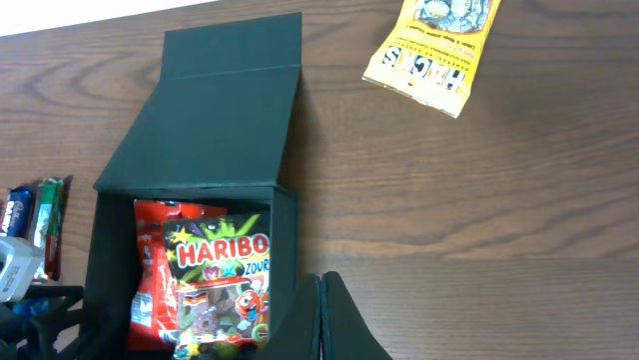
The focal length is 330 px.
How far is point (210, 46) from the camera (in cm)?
43.9
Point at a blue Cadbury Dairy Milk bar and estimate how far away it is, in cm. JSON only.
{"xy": [14, 228], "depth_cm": 42.6}
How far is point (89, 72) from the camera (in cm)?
47.5
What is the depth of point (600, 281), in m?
0.299
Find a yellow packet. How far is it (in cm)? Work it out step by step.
Position in the image: (424, 61)
Edge pixels: (396, 25), (478, 59)
Span in pixels = sqrt((478 - 396)^2 + (59 - 25)^2) = 89 px
Real span: about 9.8 cm
Distance from the camera = focal length * real span / span in pixels = 330 * 9.8 / 89 = 36.3 cm
